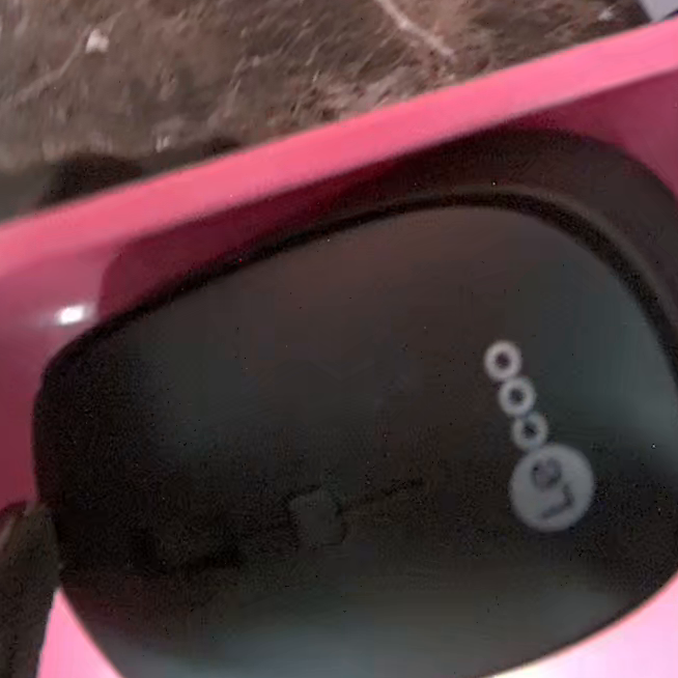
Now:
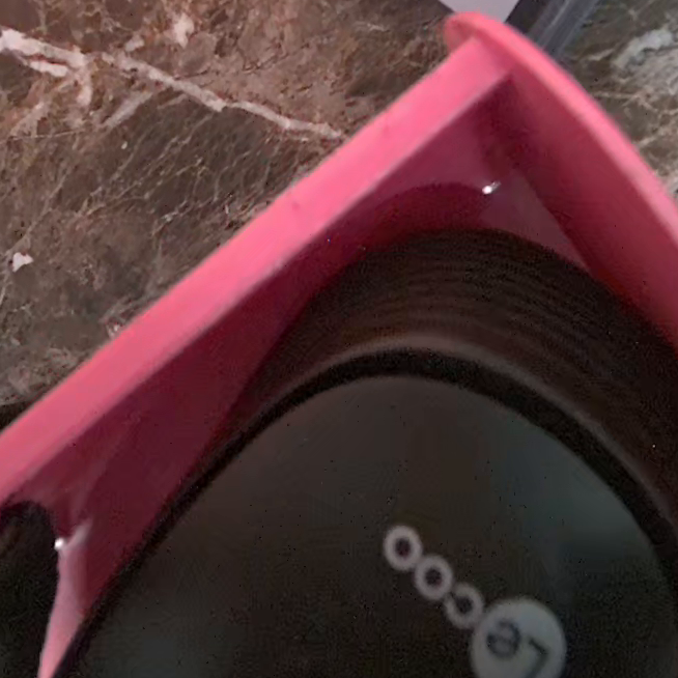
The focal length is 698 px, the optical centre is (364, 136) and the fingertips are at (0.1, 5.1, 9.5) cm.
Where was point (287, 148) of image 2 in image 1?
[394, 46]
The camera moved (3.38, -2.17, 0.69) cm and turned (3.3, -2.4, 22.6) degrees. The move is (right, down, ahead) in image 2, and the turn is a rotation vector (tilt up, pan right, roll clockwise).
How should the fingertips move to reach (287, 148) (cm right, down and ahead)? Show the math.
Match in image 1: (394, 46)
Lens distortion: small
Corrected for the turn = (394, 46) rotated by (-3.3, 2.4, -22.6) degrees = (393, 75)
Parallax in x = 393 - 287 = 106 px
Pixels from centre = 393 - 364 = 29 px
Depth = (focal length * move right - pixels from centre * move ahead) / parallax = (698 * 3.38 - 29 * 0.69) / 106 = (2359.24 - 20.01) / 106 = 2339.23 / 106 = 22.1 cm
Right of the camera = (x - centre x) * depth / focal length = (287 - 364) * 22.1 / 698 = -2.4 cm
Down from the camera = (y - centre y) * depth / focal length = (148 - 136) * 22.1 / 698 = 0.4 cm
From the fingertips = (right, down, depth) - fingertips = (-2.4, 0.4, 22.1) - (0.1, 5.1, 9.5) = (-2.5, -4.7, 12.6) cm
Between the fingers? no
